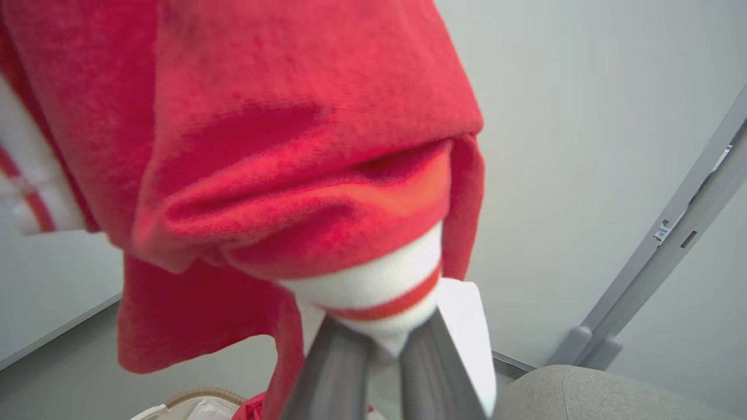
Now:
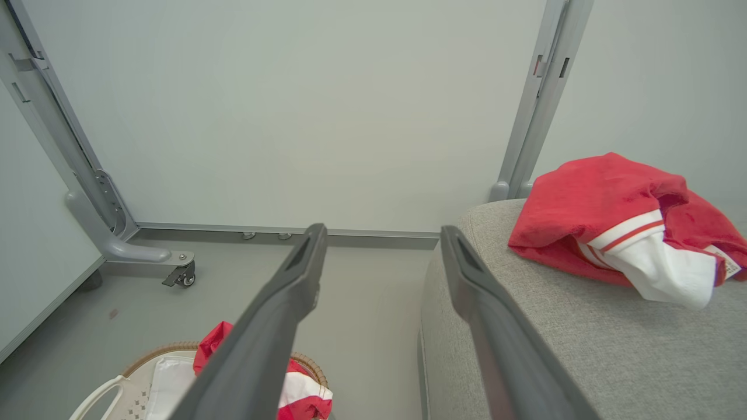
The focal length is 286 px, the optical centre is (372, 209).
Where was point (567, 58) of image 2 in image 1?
[694, 231]
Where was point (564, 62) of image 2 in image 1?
[690, 234]
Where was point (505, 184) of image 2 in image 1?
[588, 331]
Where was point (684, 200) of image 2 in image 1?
out of view
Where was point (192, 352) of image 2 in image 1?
[233, 405]
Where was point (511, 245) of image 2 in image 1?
out of view
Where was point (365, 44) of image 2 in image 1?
[487, 158]
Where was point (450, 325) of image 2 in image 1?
out of view
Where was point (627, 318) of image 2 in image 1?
out of view
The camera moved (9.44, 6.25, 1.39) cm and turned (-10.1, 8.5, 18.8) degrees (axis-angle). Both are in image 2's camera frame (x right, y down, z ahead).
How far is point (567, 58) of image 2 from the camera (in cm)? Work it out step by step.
Same point in image 1: (694, 231)
Lens distortion: too large to triangulate
Depth by eye ~ 52.4 cm
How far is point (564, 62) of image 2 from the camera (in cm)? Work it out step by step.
Same point in image 1: (690, 234)
Lens distortion: too large to triangulate
Depth by eye ~ 52.7 cm
